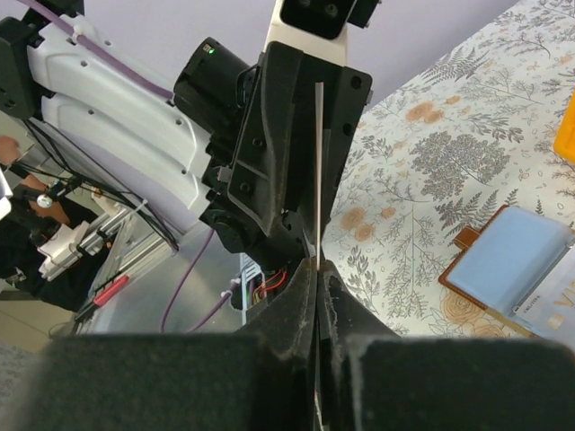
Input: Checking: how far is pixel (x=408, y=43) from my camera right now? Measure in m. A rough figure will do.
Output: around 0.70 meters
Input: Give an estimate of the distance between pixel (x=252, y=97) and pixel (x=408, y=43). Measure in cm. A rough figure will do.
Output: around 57 centimeters
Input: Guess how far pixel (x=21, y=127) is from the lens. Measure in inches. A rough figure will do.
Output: around 27 inches
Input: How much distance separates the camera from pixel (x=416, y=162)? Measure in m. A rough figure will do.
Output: around 0.52 meters
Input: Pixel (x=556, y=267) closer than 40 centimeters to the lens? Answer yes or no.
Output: yes
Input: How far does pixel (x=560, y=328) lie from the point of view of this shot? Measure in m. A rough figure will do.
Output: around 0.26 meters
